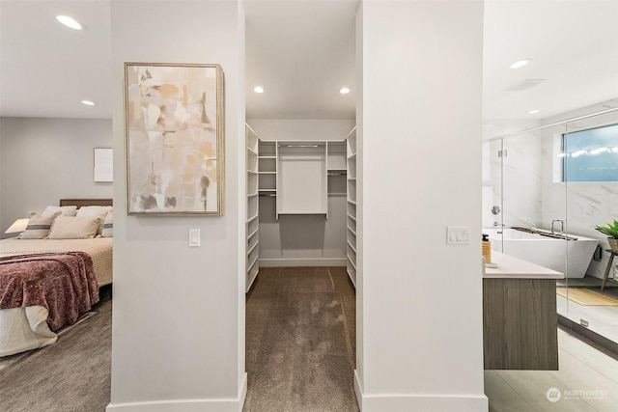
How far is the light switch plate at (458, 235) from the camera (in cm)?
160.1
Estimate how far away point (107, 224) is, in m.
3.712
